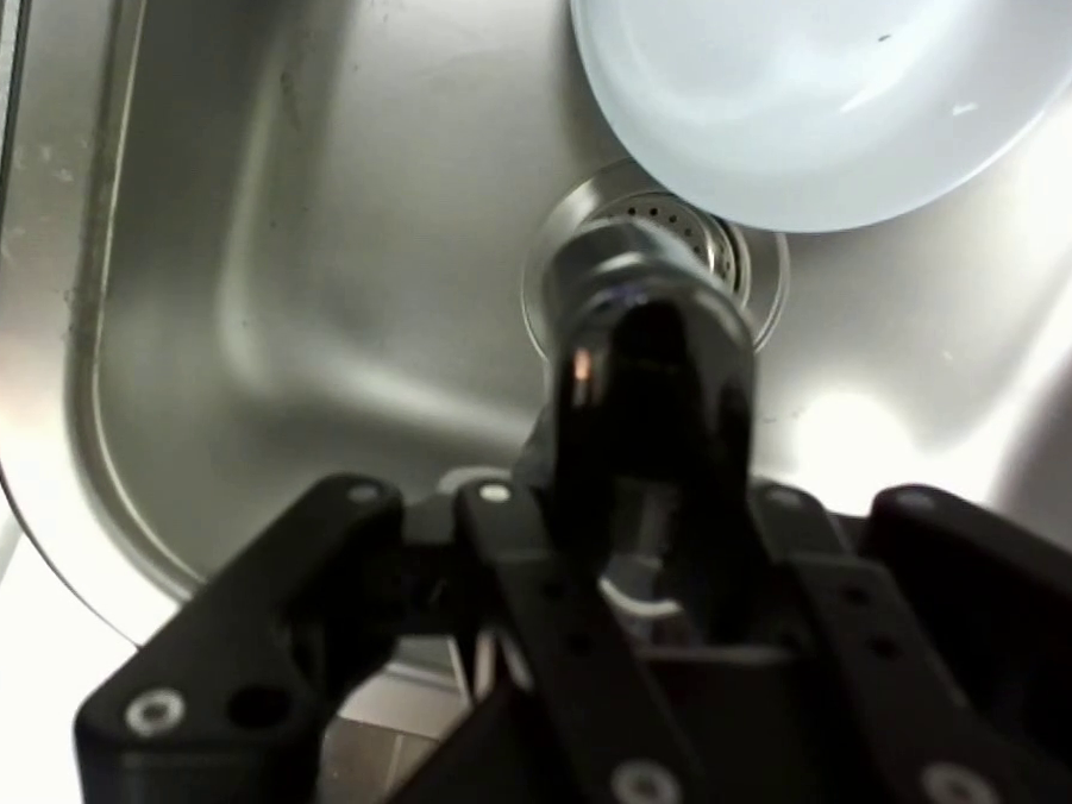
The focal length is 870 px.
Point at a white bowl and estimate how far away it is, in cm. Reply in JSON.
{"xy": [821, 80], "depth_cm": 36.0}
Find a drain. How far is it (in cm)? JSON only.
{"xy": [741, 252], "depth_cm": 40.5}
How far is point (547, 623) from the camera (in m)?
0.092
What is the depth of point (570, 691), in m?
0.081
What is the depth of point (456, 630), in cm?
12.4
